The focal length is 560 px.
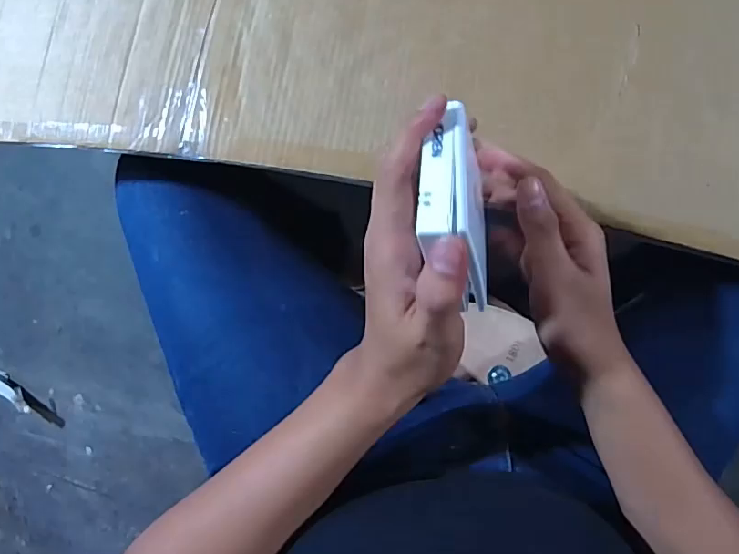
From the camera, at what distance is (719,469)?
45.0 centimetres

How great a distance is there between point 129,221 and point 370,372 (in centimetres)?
35.7

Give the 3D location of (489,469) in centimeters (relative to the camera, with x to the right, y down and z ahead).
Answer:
(8.9, 14.1, 39.1)

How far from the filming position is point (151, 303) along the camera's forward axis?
0.535 m

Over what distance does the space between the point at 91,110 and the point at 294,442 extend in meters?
0.354

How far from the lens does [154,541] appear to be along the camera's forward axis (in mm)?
349

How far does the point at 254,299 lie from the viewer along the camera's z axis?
487 mm

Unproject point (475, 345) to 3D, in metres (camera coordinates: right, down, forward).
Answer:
(0.111, 0.071, 0.580)

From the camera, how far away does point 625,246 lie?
676 millimetres

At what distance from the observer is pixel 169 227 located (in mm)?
517

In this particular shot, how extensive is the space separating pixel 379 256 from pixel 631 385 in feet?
0.629

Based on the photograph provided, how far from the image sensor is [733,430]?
44.8 cm

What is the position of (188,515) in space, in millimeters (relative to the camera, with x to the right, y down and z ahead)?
(-125, 163, 349)

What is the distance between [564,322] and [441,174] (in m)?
0.130

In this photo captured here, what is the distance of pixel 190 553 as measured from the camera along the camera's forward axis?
0.337 m

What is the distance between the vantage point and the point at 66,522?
129.2cm
